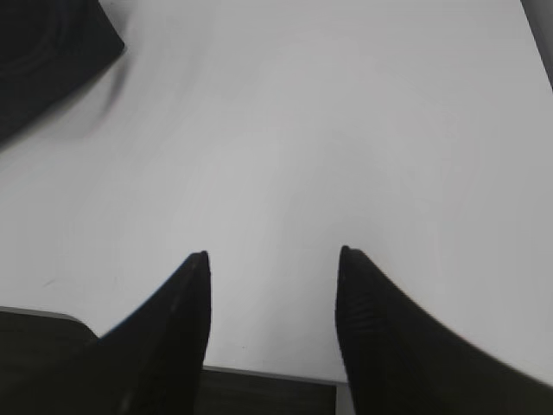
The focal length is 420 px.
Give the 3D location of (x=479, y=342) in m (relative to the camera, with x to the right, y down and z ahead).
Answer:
(0.156, 0.117, 0.332)

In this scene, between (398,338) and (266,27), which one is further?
(266,27)

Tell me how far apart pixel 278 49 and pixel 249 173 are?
181 millimetres

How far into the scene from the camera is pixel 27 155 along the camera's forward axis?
1.356 feet

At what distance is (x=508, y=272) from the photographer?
0.365m

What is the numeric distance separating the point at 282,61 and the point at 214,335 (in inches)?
12.43

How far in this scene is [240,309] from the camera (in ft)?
1.117

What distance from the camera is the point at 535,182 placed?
1.363ft

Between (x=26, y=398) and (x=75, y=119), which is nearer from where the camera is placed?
(x=26, y=398)

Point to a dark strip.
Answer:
(259, 393)

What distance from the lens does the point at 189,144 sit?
1.401 ft

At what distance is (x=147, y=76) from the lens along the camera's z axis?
475mm

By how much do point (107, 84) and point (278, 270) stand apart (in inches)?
11.16

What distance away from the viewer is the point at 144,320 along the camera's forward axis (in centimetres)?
8.2

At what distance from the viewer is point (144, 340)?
0.075 metres

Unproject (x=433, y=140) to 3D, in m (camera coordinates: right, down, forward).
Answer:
(0.160, -0.053, 0.440)

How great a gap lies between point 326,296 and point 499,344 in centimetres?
13.8

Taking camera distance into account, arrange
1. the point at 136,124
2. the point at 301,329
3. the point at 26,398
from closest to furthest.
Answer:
the point at 26,398 → the point at 301,329 → the point at 136,124
